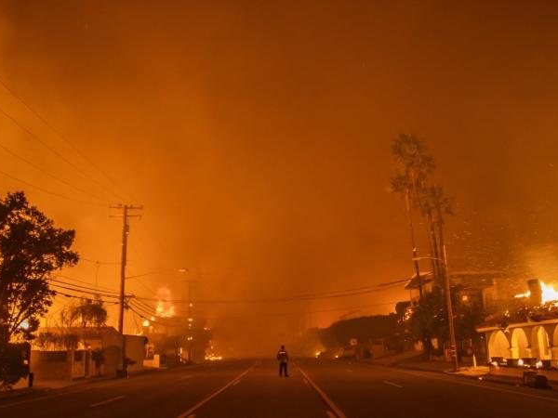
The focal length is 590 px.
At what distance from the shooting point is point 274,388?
76.5 ft

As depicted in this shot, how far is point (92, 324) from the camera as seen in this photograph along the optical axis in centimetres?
6250

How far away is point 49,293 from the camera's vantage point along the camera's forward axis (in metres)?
31.6

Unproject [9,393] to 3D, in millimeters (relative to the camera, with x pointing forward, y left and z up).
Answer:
(27508, 12524, -8588)

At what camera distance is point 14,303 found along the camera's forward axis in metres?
30.9

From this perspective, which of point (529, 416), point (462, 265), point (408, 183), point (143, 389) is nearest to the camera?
point (529, 416)

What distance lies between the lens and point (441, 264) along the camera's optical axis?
167ft

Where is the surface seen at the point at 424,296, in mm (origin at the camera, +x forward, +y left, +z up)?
(54519, -13502, -8147)

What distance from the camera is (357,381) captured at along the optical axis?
27.3 metres

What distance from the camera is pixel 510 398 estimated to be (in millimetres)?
18770

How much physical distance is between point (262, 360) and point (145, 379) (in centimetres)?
3339

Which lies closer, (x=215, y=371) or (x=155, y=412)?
(x=155, y=412)

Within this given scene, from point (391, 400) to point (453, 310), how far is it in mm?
33566

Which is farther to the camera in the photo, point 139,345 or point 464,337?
point 139,345

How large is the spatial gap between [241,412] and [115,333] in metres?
35.0

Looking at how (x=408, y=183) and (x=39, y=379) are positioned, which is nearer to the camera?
(x=39, y=379)

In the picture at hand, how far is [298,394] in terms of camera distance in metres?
20.5

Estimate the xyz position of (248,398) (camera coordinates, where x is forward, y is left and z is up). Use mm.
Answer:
(19306, 988, -6199)

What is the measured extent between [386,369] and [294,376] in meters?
12.9

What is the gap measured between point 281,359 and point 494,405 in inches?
664

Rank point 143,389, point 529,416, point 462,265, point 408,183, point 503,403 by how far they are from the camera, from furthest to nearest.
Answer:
point 462,265, point 408,183, point 143,389, point 503,403, point 529,416

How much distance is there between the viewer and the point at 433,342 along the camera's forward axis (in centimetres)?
6381

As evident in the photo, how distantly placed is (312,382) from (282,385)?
202cm
